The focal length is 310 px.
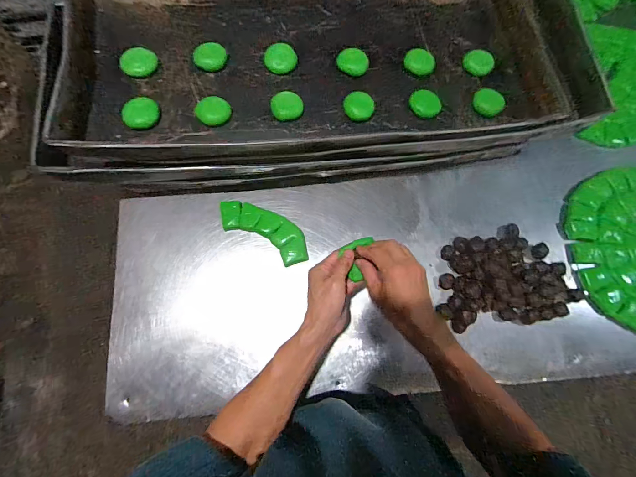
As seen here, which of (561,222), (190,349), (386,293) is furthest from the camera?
(561,222)

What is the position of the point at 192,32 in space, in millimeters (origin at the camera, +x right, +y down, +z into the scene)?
(-228, -375, 564)

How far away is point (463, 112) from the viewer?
1.875 ft

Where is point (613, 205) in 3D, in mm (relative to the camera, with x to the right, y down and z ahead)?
(561, -62, 593)

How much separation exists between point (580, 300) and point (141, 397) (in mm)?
796

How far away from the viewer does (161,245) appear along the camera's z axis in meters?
0.579

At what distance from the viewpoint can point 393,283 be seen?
1.226 feet

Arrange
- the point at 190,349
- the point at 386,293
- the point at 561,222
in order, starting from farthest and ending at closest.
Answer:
the point at 561,222, the point at 190,349, the point at 386,293

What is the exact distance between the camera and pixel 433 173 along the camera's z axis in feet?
2.027

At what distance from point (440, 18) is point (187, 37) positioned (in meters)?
0.447

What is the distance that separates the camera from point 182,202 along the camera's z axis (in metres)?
0.592

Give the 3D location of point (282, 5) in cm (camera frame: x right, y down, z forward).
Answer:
(-6.6, -44.0, 58.8)

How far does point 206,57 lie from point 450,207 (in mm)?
522

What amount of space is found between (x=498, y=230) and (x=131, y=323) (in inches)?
27.52

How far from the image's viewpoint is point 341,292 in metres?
0.415

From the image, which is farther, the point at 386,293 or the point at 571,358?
the point at 571,358

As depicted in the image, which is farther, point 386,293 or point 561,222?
point 561,222

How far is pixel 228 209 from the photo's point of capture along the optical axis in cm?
59.9

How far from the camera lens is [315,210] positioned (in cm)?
60.9

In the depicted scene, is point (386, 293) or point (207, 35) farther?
point (207, 35)

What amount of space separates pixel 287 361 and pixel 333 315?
0.082m

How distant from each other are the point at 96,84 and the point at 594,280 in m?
0.934

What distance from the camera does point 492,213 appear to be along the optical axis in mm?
607
